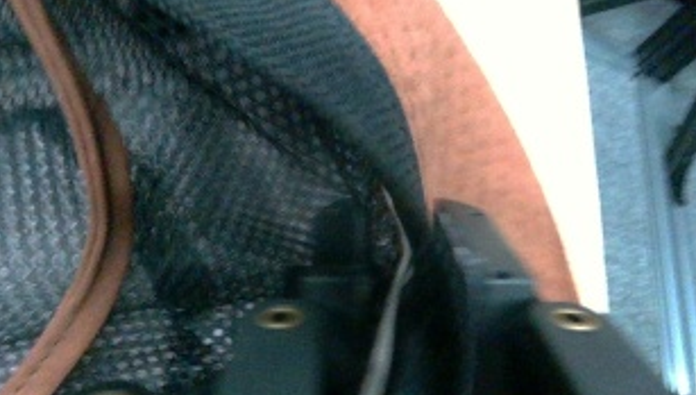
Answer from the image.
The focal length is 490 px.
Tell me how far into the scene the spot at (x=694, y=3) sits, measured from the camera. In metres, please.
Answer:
1.04 m.
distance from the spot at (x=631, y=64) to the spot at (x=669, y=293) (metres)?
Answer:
It's about 0.57 m.
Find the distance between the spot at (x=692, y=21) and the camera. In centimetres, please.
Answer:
Depth: 104 cm.
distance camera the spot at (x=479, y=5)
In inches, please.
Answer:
Looks like 7 in.
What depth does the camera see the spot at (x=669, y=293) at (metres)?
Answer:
I'd say 0.92 m.
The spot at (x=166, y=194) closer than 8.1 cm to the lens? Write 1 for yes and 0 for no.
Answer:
0
